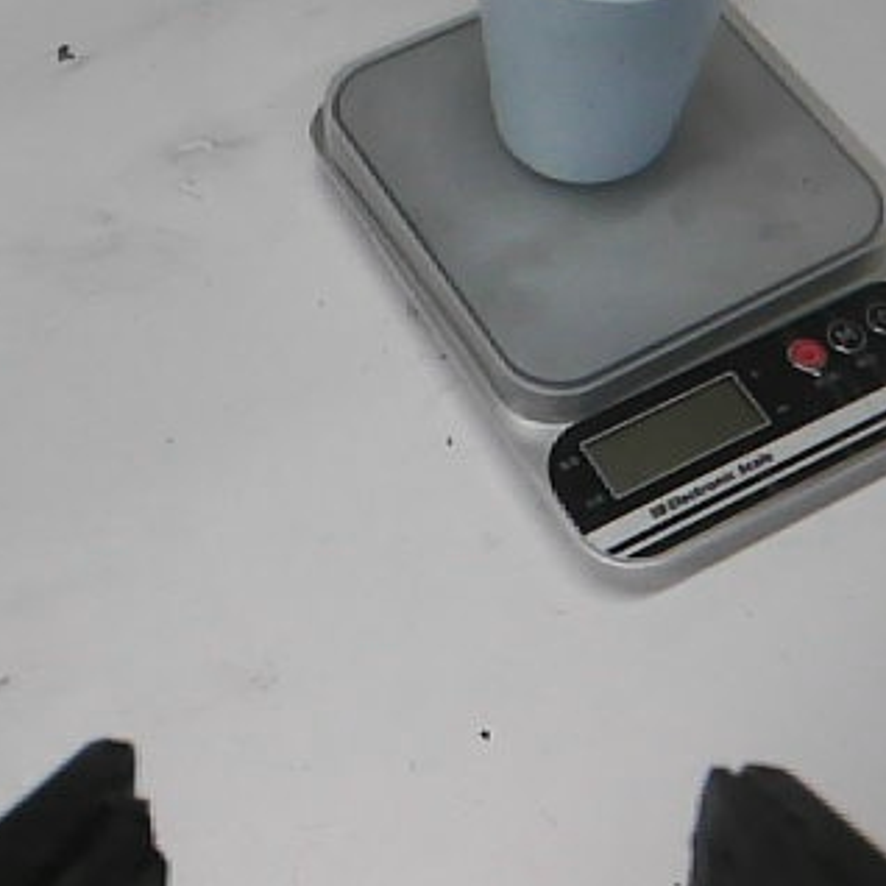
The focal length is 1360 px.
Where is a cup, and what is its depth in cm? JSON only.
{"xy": [597, 15], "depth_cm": 34.9}
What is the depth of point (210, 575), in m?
0.405
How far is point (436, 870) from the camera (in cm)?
36.5
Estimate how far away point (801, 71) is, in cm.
49.9
